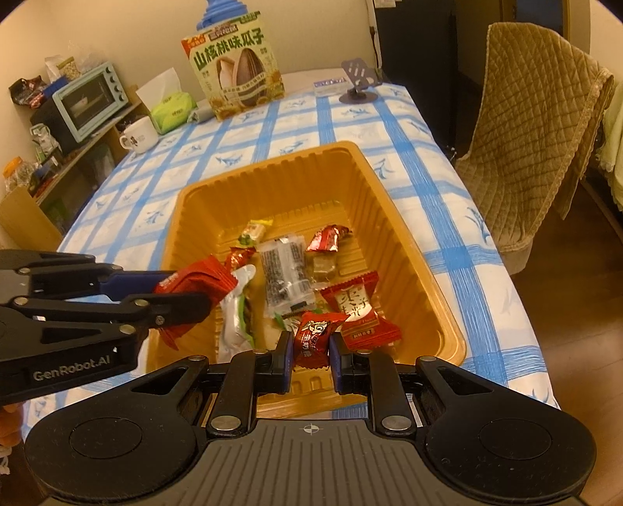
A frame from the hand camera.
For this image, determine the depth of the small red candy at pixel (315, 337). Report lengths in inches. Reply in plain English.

The z-distance from the camera to the small red candy at pixel (315, 337) is 5.4 inches.

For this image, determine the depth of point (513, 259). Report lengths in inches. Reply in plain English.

The z-distance from the camera to point (513, 259) is 26.8 inches.

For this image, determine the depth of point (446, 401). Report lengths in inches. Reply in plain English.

The z-distance from the camera to point (446, 401) is 2.4 inches.

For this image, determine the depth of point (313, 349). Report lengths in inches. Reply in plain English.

The z-distance from the camera to point (313, 349) is 5.3 inches.

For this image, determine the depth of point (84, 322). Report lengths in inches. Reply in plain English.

The z-distance from the camera to point (84, 322) is 3.5 inches.

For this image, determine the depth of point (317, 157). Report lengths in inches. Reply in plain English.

The z-distance from the camera to point (317, 157) is 12.4 inches.

